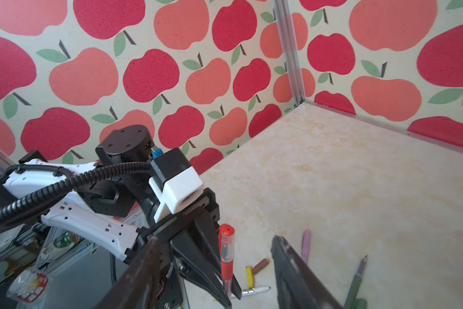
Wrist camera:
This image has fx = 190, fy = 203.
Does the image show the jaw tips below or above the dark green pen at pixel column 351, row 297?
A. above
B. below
A

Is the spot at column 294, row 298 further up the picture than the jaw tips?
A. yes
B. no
B

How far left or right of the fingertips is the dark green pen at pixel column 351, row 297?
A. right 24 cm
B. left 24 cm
A

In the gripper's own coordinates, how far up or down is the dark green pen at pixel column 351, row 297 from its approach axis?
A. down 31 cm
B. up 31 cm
A

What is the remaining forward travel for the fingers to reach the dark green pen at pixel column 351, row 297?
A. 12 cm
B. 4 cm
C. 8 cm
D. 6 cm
A

